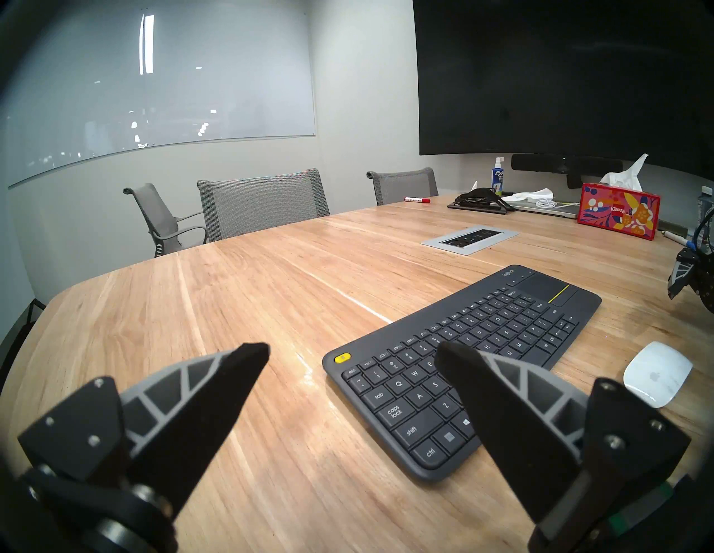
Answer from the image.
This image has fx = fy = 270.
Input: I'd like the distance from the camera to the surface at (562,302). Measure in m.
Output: 0.309
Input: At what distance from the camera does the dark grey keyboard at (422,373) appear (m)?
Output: 0.218
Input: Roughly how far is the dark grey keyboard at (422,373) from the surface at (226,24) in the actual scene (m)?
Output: 3.033
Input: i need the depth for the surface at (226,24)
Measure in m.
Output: 1.874
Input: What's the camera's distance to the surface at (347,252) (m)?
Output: 0.582
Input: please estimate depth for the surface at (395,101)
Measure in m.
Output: 1.762
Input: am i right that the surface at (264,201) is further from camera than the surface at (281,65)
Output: no
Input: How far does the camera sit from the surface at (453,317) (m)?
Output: 0.287
